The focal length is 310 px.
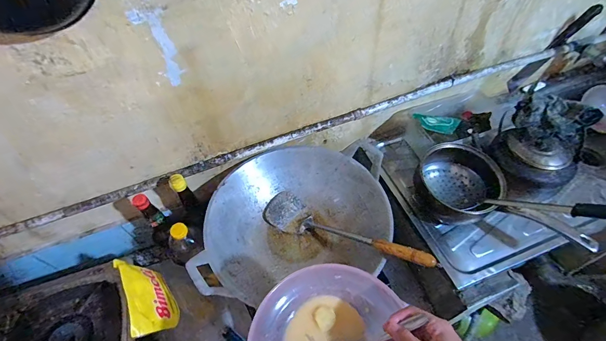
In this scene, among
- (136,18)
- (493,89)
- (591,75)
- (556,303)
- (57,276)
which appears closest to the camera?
(136,18)

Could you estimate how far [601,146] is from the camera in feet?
3.857

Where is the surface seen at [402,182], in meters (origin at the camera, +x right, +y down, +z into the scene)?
(0.262, 0.032, 0.828)

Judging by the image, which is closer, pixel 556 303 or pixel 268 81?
pixel 268 81

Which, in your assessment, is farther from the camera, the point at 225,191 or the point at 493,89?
the point at 493,89

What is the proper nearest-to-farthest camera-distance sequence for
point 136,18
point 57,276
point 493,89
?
point 136,18 < point 57,276 < point 493,89

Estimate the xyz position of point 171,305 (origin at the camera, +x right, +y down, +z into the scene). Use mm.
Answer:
(-265, 272, 631)

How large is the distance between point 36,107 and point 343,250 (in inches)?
25.42

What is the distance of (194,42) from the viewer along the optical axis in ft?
1.804

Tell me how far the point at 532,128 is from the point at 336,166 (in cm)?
45.5

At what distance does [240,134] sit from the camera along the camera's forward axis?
0.736 metres

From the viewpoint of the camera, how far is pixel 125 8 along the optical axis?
0.478 meters

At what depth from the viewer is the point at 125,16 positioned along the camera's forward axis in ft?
1.595

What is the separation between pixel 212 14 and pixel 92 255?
0.700 m

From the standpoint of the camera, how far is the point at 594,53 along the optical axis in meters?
0.958

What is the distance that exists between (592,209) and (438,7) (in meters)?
0.497

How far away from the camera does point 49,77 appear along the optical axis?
51.4 centimetres

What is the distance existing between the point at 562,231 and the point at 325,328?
0.525m

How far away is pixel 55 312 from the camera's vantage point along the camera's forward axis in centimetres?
68.0

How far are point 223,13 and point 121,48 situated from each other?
6.97 inches

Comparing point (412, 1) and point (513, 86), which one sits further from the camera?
point (513, 86)

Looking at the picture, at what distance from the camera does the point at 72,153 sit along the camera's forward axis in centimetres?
62.9

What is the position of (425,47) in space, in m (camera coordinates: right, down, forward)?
(0.298, -0.299, 0.763)
